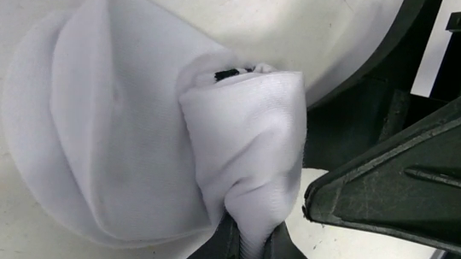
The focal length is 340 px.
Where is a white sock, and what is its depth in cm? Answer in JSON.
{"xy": [128, 143], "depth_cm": 12.0}
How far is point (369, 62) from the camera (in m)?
0.172
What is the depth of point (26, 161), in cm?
10.4
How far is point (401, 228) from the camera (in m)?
0.118
